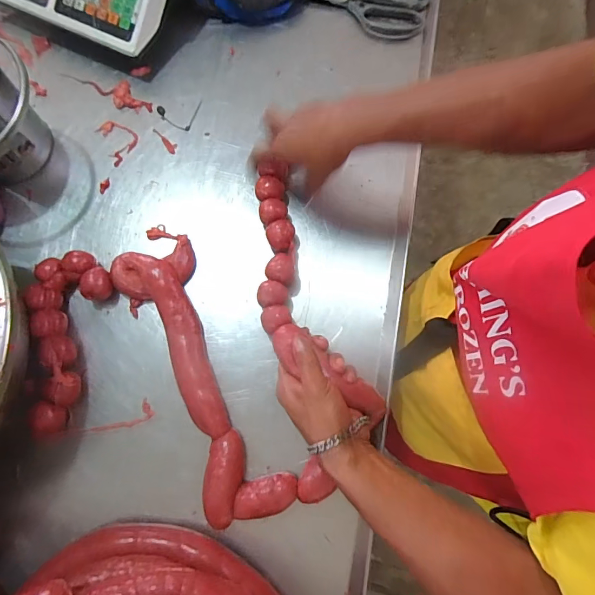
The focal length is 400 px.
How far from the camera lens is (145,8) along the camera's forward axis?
1.669 ft

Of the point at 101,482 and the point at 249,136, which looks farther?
the point at 249,136

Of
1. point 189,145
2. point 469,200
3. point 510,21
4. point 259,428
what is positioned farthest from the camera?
point 510,21

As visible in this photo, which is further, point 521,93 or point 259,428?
point 259,428

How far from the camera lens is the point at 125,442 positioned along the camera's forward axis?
1.455ft

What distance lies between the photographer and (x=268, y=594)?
15.47 inches

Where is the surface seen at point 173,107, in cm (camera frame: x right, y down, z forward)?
(-16.8, -25.8, 54.6)

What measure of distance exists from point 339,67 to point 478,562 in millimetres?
586

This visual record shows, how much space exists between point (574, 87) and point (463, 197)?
1.048 metres

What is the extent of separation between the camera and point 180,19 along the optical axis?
558 millimetres

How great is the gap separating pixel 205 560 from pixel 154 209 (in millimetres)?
398

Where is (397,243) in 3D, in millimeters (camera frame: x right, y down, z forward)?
(123, -67, 496)

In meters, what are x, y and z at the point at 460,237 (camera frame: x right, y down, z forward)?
(0.539, -0.198, 1.325)

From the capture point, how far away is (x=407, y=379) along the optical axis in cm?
48.2

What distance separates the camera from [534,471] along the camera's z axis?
0.754 ft

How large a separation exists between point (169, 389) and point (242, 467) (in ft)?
0.396

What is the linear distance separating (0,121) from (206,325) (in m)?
0.319

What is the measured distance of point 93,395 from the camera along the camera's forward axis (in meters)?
0.454

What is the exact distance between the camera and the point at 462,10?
1.556 metres

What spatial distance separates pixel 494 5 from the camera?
1.577m

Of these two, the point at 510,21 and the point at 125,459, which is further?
the point at 510,21

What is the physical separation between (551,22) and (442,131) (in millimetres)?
1820

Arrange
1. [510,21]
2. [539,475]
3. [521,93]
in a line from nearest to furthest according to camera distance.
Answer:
[539,475] → [521,93] → [510,21]
